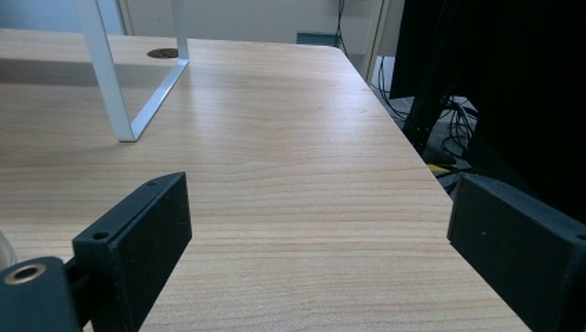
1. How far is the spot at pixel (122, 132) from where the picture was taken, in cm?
~25.1 cm
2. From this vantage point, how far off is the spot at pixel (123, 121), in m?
~0.249 m
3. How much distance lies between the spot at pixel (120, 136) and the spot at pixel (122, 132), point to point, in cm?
~0.4 cm
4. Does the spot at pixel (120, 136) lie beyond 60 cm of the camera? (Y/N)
N
